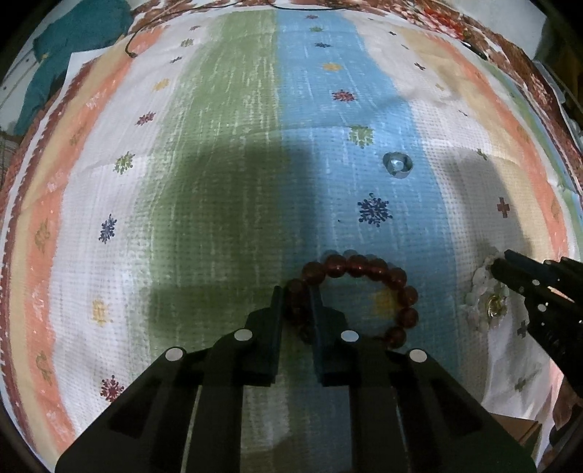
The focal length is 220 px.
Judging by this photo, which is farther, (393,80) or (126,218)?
(393,80)

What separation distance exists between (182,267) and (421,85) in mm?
295

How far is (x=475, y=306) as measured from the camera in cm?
11.7

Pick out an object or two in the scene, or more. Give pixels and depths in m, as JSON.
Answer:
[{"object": "striped cloth", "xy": [219, 164], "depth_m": 0.139}]

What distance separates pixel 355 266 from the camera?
12.1cm

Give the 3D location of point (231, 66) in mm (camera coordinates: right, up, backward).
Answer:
(-68, 184, -178)

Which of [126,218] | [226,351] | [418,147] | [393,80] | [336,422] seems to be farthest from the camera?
[393,80]

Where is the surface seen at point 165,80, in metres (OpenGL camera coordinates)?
(-0.148, 0.181, -0.172)

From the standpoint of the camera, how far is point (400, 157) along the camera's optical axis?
147 mm

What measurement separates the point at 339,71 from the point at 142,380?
0.271m

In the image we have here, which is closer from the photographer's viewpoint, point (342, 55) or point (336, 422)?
point (336, 422)

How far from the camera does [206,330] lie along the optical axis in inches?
4.24

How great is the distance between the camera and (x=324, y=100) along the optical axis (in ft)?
0.534

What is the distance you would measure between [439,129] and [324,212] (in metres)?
0.148

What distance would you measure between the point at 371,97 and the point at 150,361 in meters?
0.265

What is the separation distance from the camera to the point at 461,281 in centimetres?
12.4

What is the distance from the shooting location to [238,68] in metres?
0.177

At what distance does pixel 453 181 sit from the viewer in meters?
0.143
